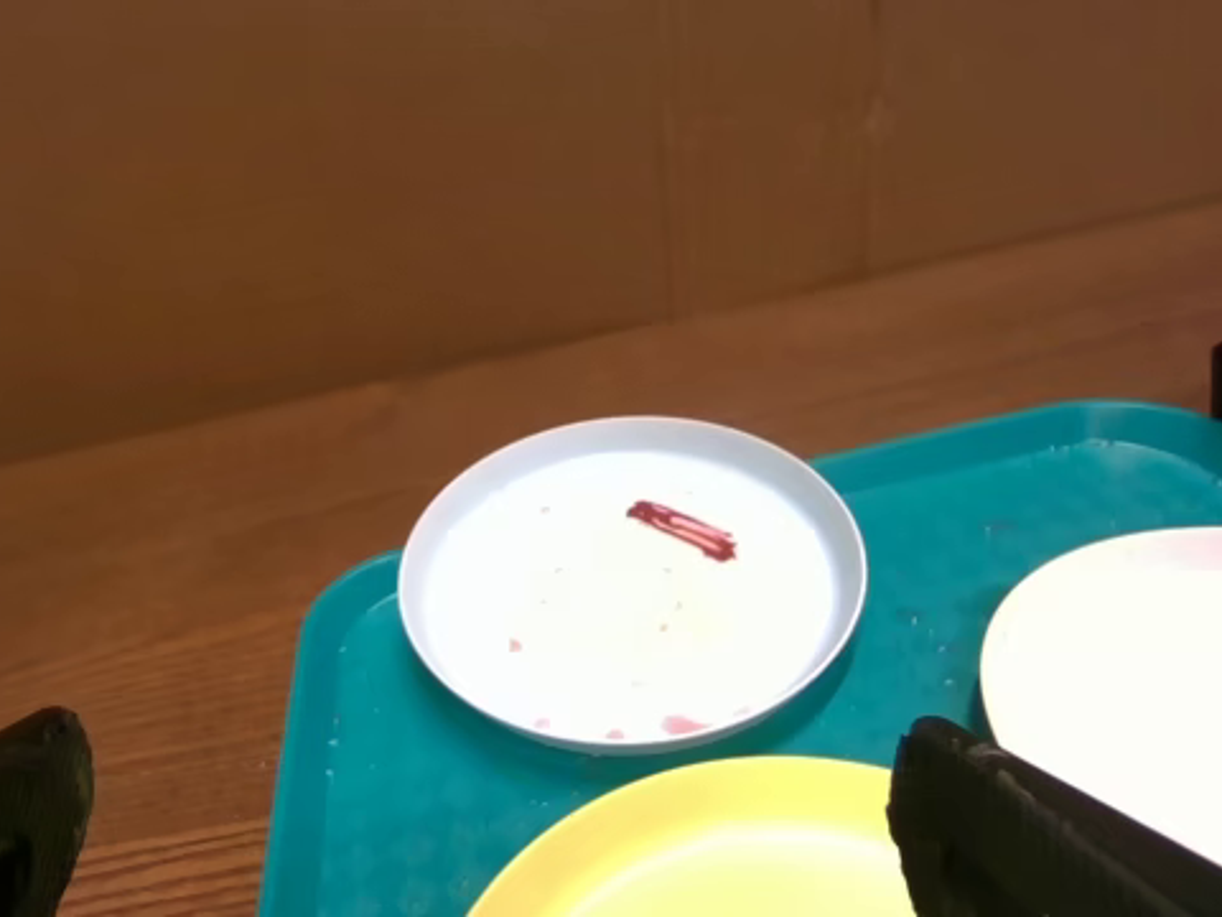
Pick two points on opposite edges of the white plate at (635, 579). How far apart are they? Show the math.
Physical size ≈ 18.4 cm
Edges: (400, 596), (868, 572)
Size in the image = sqrt((868 - 400)^2 + (596 - 572)^2) = 469 px
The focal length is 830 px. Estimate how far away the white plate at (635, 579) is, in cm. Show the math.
Distance from the camera = focal length * physical size / size in the image = 830 * 18.4 / 469 = 32.6 cm
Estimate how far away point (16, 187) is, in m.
0.560
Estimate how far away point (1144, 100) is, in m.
0.564
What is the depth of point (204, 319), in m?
0.611
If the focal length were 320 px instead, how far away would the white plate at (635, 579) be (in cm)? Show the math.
Distance from the camera = focal length * physical size / size in the image = 320 * 18.4 / 469 = 12.6 cm
